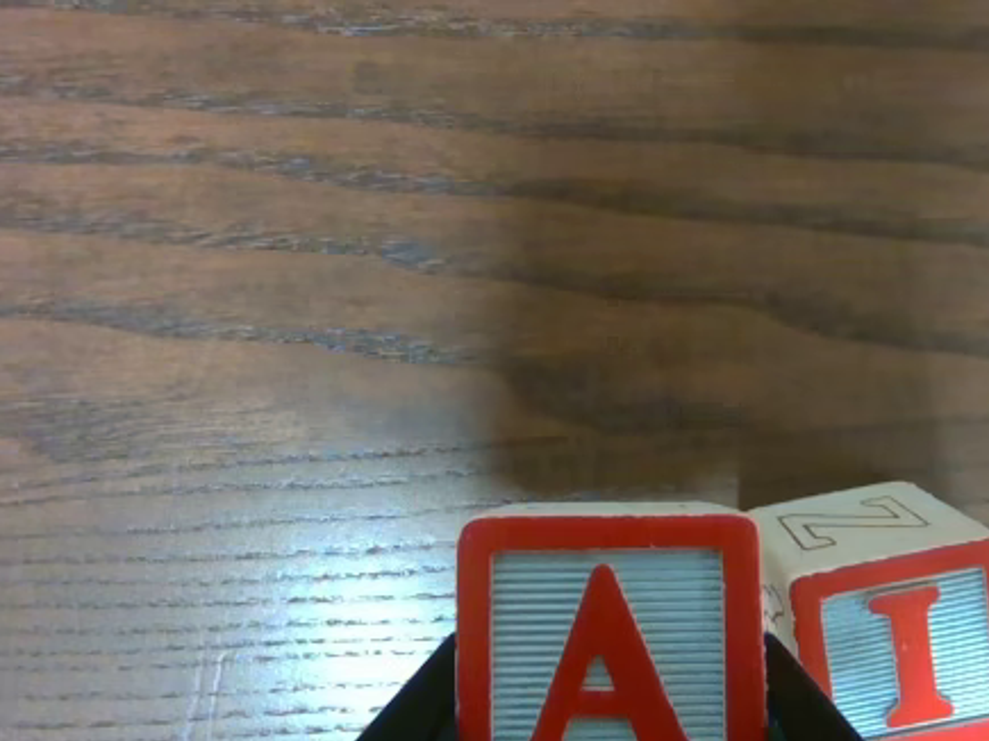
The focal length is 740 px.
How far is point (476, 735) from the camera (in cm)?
7.2
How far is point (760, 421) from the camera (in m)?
0.12
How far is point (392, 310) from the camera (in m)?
0.12
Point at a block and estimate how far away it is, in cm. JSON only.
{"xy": [612, 685], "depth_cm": 7.2}
